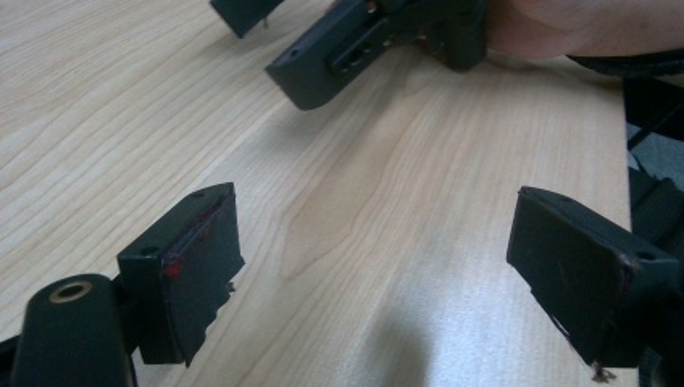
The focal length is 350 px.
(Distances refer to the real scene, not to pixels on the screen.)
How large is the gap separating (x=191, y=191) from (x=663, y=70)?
0.265 metres

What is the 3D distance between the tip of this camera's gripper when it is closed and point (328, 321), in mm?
39

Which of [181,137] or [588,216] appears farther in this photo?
[181,137]

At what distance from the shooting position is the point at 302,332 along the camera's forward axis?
0.377ft

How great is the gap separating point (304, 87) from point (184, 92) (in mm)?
85

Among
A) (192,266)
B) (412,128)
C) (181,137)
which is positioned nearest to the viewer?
(192,266)

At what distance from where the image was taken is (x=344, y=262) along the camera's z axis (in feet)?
0.436

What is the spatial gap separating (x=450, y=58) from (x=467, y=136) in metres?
0.063

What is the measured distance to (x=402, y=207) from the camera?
0.153 meters

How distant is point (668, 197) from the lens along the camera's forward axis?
0.241m

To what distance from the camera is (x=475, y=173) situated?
0.173 metres

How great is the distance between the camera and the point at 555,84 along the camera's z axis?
234 millimetres

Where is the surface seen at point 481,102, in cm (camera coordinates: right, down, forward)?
(8.4, -5.5, 20.9)

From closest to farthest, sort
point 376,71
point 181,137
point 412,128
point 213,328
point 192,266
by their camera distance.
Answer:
1. point 192,266
2. point 213,328
3. point 181,137
4. point 412,128
5. point 376,71

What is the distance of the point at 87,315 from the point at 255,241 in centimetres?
8.1

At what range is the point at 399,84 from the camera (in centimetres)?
20.9

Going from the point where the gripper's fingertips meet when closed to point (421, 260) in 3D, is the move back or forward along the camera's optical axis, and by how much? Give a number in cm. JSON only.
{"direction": "forward", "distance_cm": 2.5}

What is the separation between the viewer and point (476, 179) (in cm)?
17.0

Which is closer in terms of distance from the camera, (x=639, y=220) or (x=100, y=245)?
(x=100, y=245)

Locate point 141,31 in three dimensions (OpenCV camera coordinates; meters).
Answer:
(-0.117, -0.095, 0.202)

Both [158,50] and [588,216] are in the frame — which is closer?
[588,216]

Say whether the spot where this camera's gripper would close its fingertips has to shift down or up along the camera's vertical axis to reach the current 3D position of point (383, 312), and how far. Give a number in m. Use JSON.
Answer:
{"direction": "down", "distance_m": 0.034}

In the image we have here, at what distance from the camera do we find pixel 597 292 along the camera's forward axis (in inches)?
2.75

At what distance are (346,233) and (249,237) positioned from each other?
0.124ft

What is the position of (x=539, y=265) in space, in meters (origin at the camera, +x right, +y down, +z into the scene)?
(0.050, 0.018, 0.088)

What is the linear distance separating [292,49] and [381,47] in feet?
0.105

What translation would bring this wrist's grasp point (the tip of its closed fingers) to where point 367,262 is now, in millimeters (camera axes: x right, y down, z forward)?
(0, 19, 21)
